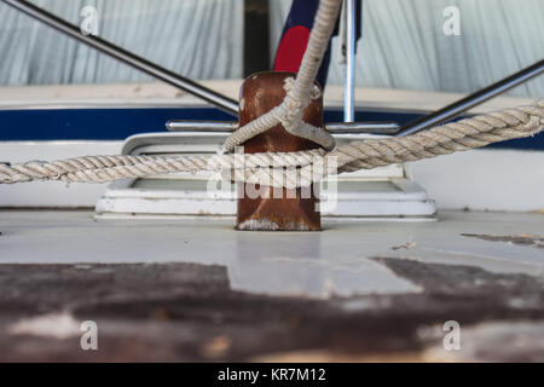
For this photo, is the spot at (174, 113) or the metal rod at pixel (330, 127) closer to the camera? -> metal rod at pixel (330, 127)
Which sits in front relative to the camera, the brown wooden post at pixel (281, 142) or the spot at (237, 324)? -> spot at (237, 324)
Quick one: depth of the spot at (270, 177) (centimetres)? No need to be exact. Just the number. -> 98
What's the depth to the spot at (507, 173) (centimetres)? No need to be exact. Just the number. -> 154
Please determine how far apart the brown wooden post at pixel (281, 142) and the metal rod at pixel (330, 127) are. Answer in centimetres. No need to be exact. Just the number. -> 13
